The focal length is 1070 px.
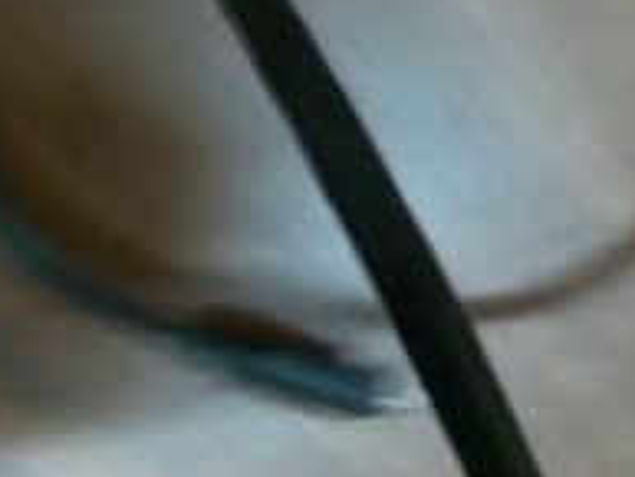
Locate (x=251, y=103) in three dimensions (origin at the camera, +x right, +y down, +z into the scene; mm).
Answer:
(-9, -19, 152)

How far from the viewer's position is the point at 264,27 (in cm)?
15.0

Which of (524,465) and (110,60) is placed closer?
(110,60)

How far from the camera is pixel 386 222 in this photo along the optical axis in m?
0.163

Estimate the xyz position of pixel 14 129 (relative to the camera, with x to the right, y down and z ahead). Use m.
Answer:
(-0.041, -0.015, 0.143)

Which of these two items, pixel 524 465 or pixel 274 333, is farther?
pixel 524 465

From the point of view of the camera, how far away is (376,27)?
0.509ft

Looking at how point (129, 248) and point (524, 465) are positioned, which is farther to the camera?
point (524, 465)

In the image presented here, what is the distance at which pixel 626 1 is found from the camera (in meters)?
0.166

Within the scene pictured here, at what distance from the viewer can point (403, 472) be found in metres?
0.175

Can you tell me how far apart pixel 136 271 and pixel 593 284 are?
0.075 m

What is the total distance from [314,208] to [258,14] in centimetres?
3.0

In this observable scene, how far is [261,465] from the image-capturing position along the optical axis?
167 millimetres

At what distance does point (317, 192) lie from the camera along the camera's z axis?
6.23 inches

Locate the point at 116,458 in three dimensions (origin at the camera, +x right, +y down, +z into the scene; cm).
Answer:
(-3.0, 3.2, 15.9)

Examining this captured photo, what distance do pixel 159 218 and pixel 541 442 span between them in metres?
0.076

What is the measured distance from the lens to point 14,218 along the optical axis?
14.6 cm

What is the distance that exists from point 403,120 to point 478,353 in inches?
1.61

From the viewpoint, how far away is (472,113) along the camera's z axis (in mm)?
163
